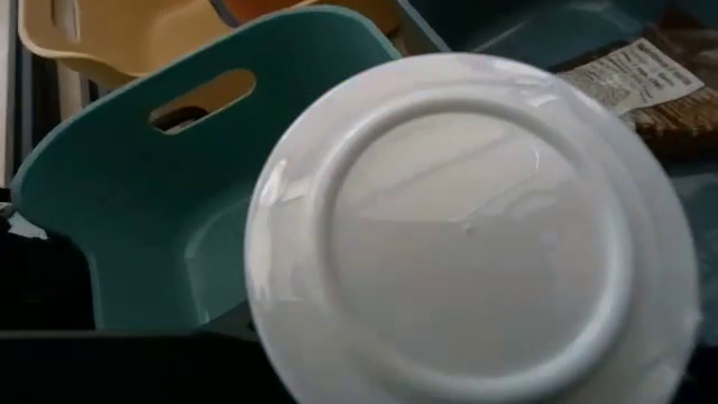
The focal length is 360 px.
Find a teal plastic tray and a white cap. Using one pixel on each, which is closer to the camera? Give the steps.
Teal plastic tray: pixel (136, 225), depth: about 18.1 cm
White cap: pixel (471, 235), depth: about 5.8 cm
Comparison: 5.8 < 18.1
Closer to the camera: white cap
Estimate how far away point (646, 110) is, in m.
0.160
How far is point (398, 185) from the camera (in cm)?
6.1
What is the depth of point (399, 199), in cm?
6.1
